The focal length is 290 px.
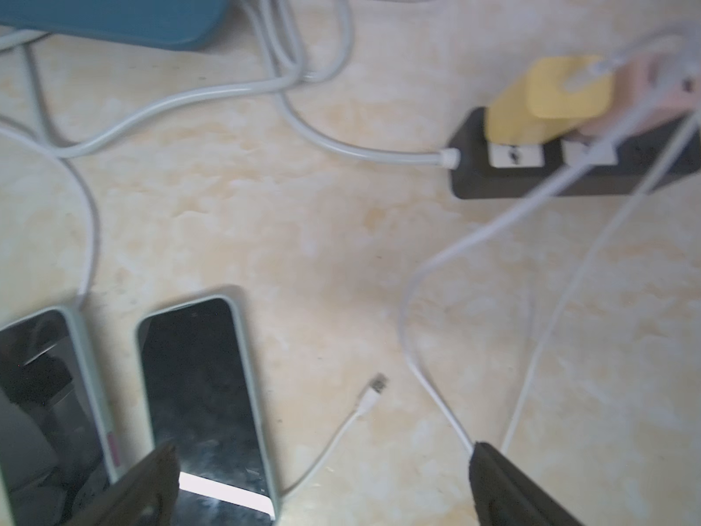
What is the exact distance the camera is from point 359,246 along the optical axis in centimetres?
21.8

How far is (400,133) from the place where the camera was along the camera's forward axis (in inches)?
9.20

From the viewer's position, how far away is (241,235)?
0.693ft

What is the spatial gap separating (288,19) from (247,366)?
24.6 centimetres

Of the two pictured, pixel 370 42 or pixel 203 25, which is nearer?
pixel 203 25

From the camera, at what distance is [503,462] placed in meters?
0.08

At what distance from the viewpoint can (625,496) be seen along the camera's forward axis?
0.687ft

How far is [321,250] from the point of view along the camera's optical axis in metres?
0.21

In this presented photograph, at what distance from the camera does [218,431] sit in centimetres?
18.4

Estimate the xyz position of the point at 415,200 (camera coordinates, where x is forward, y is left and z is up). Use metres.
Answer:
(0.227, -0.047, 0.043)

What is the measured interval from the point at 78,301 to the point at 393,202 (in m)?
0.24

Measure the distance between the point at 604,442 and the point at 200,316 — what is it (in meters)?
0.29

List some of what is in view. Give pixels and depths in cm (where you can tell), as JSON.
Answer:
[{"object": "loose plug", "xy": [377, 383], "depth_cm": 20.3}, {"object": "black power strip", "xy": [571, 178]}]

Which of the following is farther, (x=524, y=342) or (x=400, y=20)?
(x=400, y=20)

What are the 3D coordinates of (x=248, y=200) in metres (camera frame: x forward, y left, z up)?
(0.215, 0.077, 0.043)

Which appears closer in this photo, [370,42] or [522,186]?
[522,186]

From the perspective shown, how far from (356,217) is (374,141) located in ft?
0.19

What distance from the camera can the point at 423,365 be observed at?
0.21 metres
